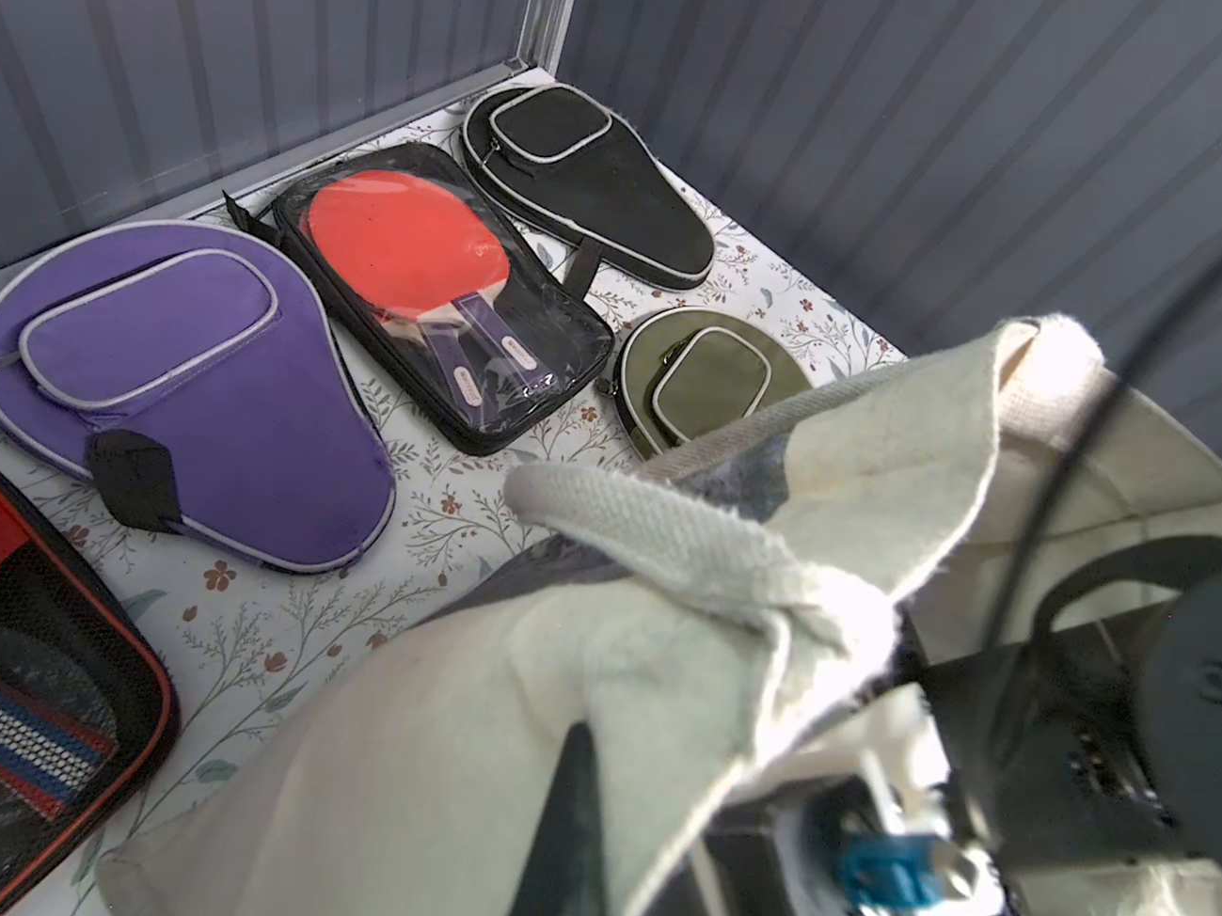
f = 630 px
1. Which side of the paddle pack @ x=155, y=364 do I nudge, left or right, so it ends up closer to the middle of the image?
Left
2. Tap the red-paddle pack @ x=431, y=277 on its side nearest the paddle pack @ x=155, y=364. Does it scoot left or right as the camera sees it?
Right
